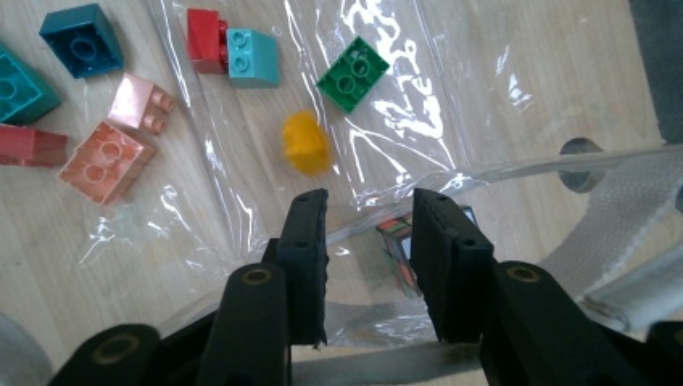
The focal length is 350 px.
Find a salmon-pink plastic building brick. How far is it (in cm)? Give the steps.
Position in the image: (100, 172)
Endpoints: (85, 193), (128, 133)
Apparent size = sqrt((128 - 85)^2 + (193 - 133)^2) = 74 px
Physical size: about 4.7 cm
Depth = focal length * physical size / apparent size = 350 * 4.7 / 74 = 22.2 cm
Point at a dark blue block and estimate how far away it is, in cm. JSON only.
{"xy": [76, 31], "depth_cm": 21.8}
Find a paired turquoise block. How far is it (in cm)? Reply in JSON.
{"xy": [252, 45], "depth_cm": 22.7}
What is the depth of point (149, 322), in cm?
25.5
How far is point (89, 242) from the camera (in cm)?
24.6
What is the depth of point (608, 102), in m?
0.309
